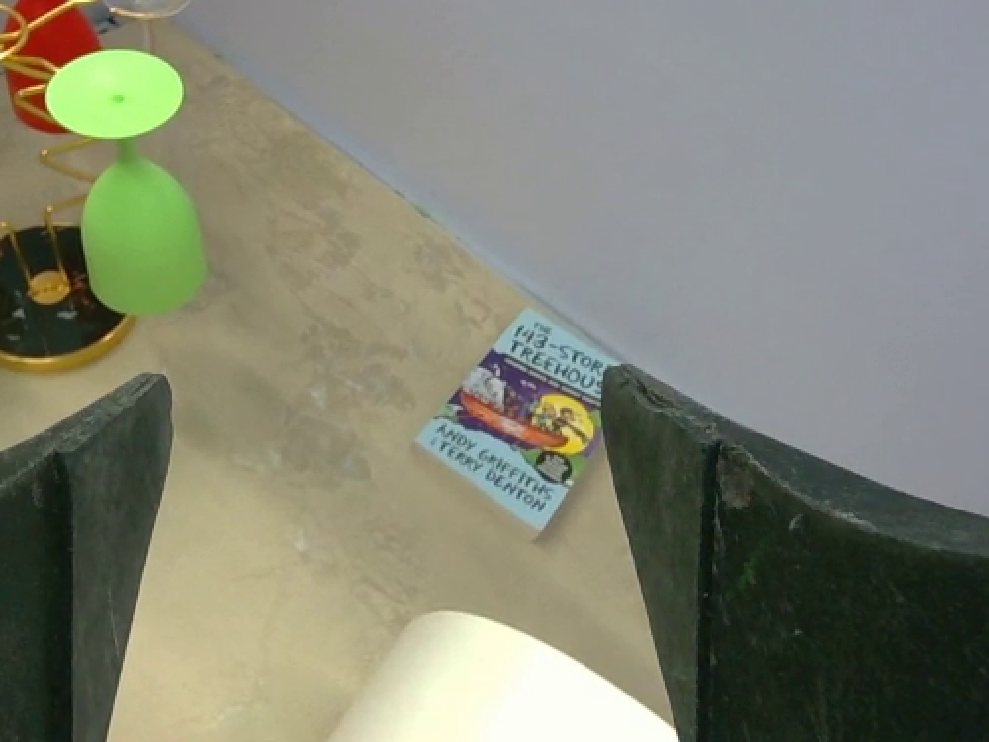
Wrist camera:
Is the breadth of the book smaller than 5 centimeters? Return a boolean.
False

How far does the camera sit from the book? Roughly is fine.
70 centimeters.

